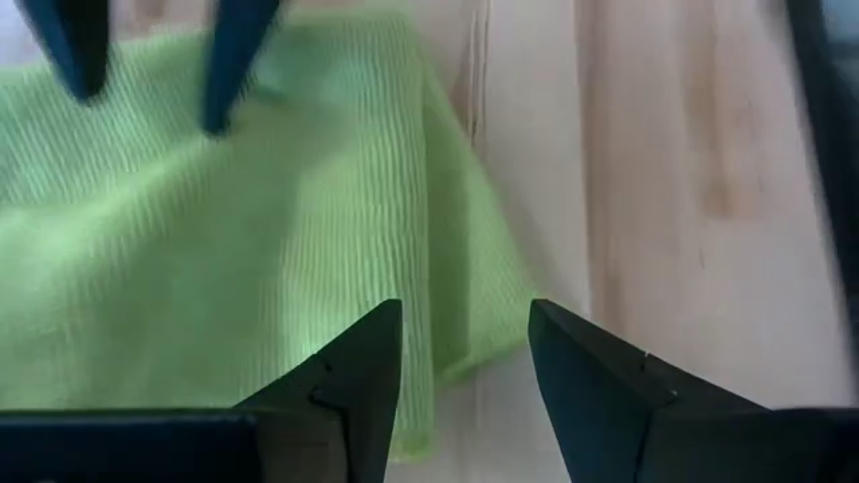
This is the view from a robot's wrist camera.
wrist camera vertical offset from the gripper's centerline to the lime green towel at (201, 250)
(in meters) Up by 0.004 m.
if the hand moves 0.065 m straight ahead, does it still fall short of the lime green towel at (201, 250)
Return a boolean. False
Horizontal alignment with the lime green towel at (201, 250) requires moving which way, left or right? Left.
